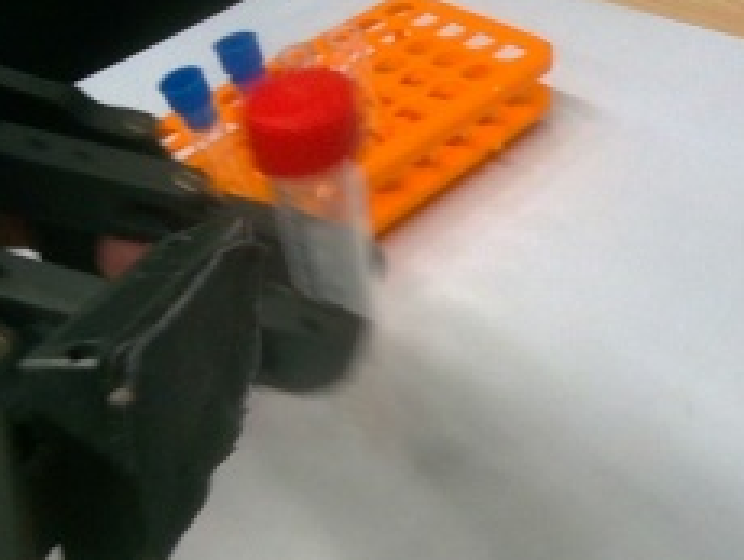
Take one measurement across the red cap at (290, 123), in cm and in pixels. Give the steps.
Actual size: about 1.8 cm
Opposite edges: (248, 128), (357, 116)
Size in pixels = sqrt((357 - 248)^2 + (128 - 116)^2) = 110 px
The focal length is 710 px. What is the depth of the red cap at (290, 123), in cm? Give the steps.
Depth = focal length * actual size / size in pixels = 710 * 1.8 / 110 = 11.6 cm
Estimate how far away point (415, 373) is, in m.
0.28
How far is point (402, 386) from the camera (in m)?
0.28
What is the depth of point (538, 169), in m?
0.36
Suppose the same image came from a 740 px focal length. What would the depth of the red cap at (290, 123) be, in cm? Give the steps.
Depth = focal length * actual size / size in pixels = 740 * 1.8 / 110 = 12.1 cm
